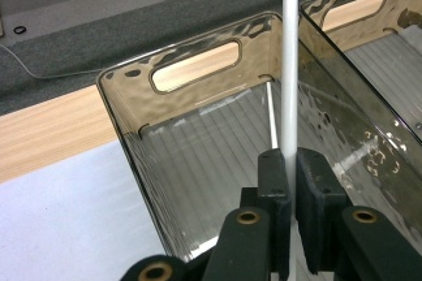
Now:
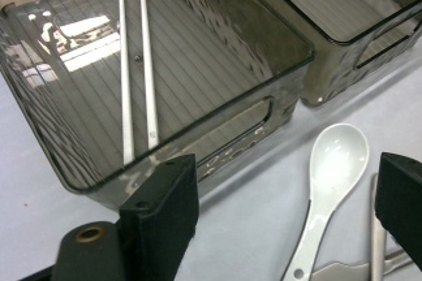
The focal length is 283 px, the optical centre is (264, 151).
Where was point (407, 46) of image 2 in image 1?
out of view
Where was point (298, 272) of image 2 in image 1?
out of view
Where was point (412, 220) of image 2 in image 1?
on the gripper
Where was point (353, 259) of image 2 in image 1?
out of view
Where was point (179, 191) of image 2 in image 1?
on the gripper
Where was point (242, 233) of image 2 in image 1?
out of view
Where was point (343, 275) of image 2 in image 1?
out of view
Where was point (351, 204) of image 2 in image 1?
out of view
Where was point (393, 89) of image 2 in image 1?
out of view
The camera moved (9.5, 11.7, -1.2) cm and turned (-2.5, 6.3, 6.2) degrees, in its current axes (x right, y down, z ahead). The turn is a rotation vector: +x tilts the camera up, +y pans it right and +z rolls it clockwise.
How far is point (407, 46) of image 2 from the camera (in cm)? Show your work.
Match in image 1: out of view, so can't triangulate
Depth ≈ 27.1 cm
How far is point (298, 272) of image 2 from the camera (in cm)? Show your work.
Match in image 1: out of view, so can't triangulate
Depth ≈ 18.1 cm
